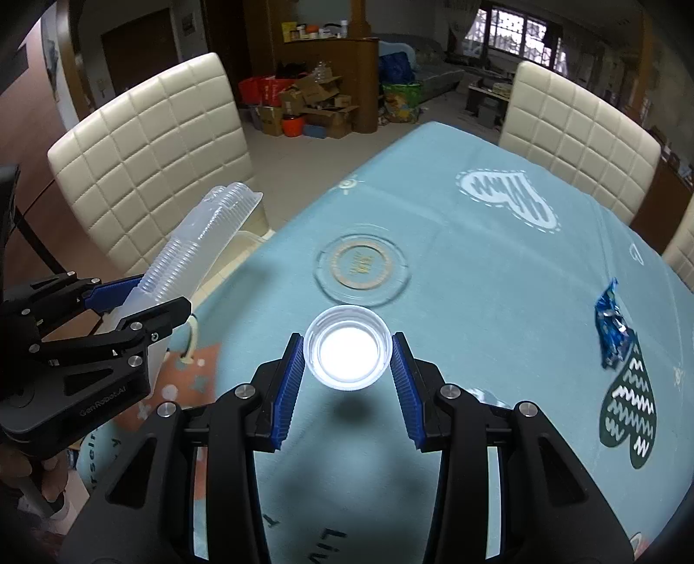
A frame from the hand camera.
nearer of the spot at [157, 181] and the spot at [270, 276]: the spot at [270, 276]
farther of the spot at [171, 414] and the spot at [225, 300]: the spot at [225, 300]
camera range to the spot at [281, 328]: 216 millimetres
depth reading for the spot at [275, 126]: 2061 millimetres
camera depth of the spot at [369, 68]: 1615 millimetres
